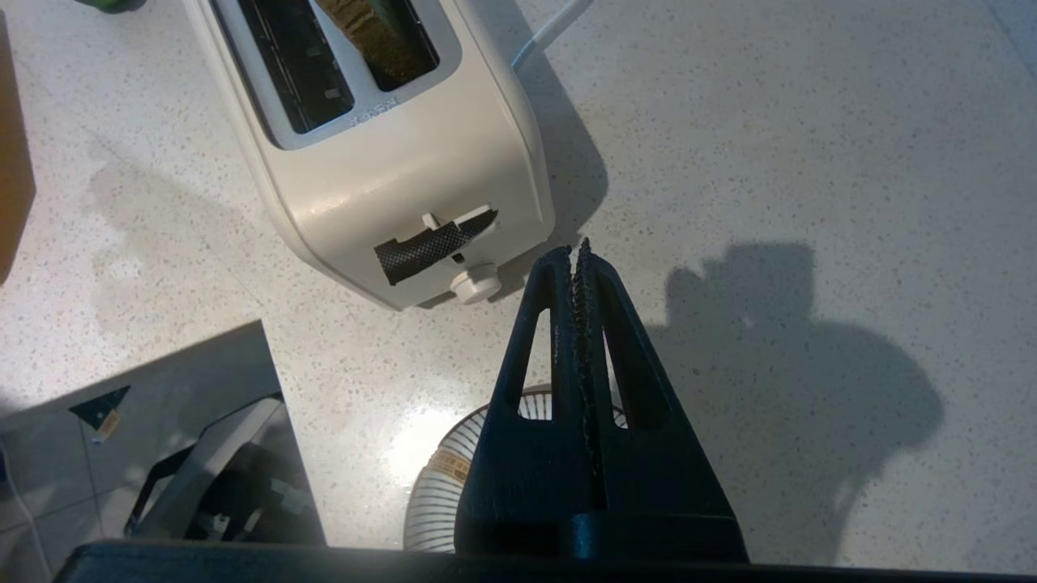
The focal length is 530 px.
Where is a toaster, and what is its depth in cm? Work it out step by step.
Location: (398, 167)
Edges: (255, 180), (515, 77)
Size in the image = √((515 − 255)² + (180 − 77)²) = 280 px
Real size ≈ 12.2 cm
Distance = focal length × real size / size in the image = 530 × 12.2 / 280 = 23.1 cm
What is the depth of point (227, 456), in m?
1.034
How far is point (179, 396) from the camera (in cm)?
129.4
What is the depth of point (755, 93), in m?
0.395
